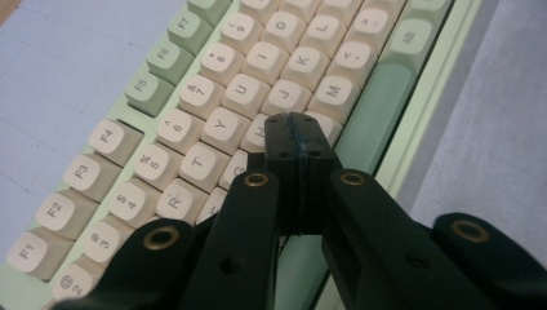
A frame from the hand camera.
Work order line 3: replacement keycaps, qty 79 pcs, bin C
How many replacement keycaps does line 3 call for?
Line 3 calls for 79 pcs.
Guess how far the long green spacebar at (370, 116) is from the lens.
Roughly 13.2 cm from the viewpoint.
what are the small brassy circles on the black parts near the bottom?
They're brass-coloured rings set into the gripper's joints.
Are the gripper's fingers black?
Yes, they're black.
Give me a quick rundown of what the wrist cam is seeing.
A keyboard with cream and green keycaps sits at an angle on a pale bluish-grey surface. A black gripper comes in from the bottom of the frame, with its fingers together over the keys.
